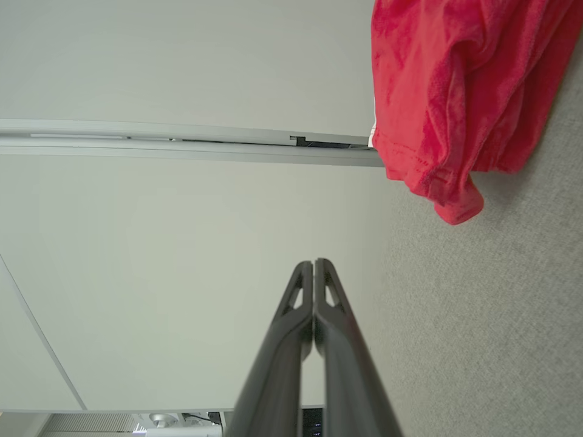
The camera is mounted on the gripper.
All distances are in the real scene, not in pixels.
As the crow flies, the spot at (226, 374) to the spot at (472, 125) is 101 cm.
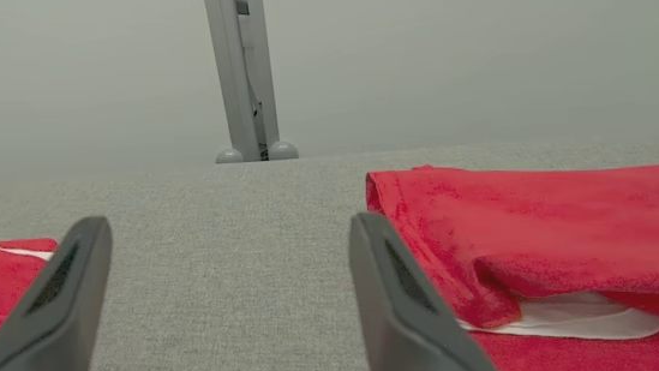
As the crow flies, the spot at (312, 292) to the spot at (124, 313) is 11 cm.
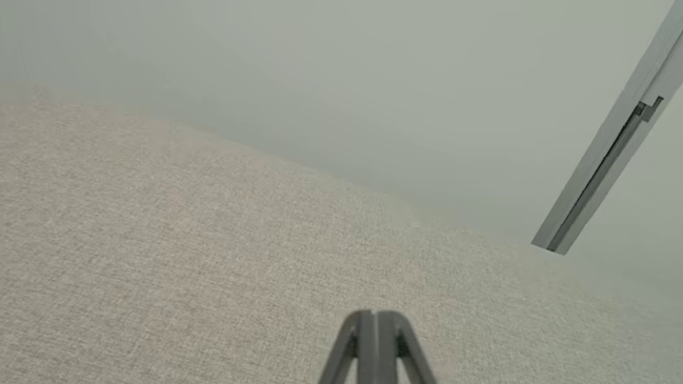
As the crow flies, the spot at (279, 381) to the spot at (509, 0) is 61 cm.
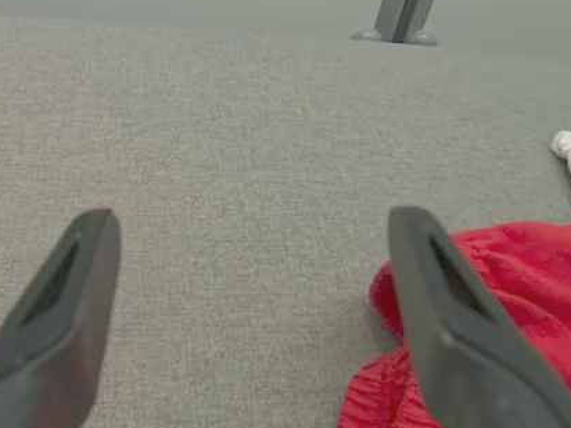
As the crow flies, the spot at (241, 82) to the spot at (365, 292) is 18 cm.
